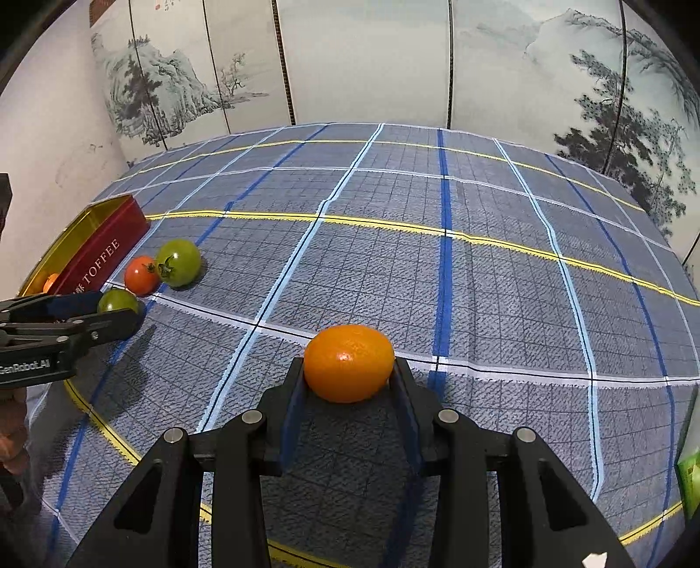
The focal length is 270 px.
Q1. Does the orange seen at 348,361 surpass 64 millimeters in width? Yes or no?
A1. No

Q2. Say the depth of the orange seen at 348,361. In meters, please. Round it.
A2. 0.10 meters

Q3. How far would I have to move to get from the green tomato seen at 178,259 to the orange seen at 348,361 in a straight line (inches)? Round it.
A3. 6 inches

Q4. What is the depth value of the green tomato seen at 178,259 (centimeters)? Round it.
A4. 16 centimeters

